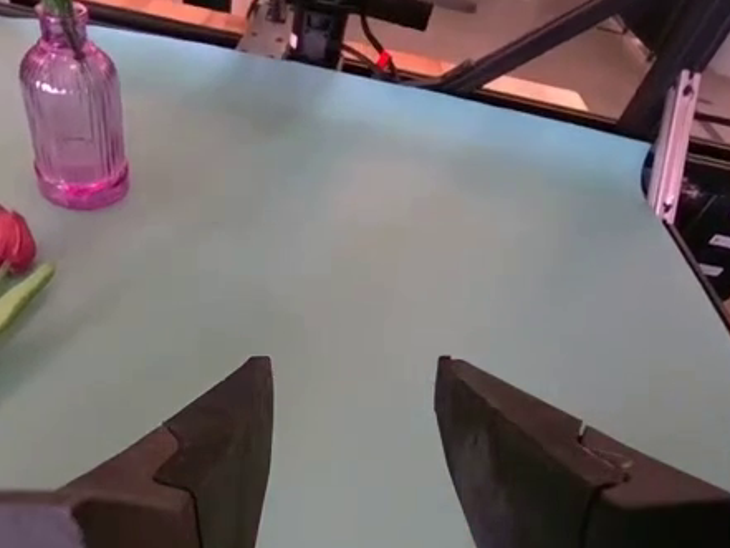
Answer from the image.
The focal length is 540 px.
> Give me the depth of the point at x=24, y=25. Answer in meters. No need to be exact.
0.54
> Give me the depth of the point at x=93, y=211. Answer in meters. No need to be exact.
0.37
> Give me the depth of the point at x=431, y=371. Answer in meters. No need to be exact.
0.34
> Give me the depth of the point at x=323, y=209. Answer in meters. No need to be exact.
0.44
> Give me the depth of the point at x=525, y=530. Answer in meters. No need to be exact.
0.07
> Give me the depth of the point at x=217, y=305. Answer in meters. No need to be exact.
0.34
